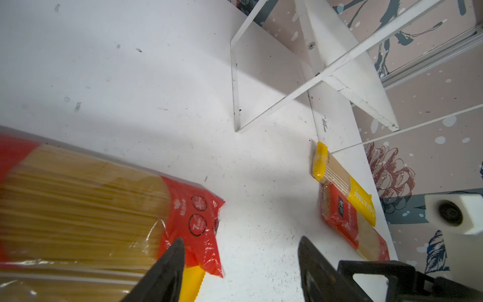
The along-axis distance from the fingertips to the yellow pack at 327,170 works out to 11 in.
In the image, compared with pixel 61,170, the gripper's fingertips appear lower.
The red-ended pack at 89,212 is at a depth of 5 in.
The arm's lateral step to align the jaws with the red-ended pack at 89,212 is 5 in left.
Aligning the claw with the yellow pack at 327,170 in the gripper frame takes 8 in right and 5 in down.
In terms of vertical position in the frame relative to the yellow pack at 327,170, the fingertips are further down.
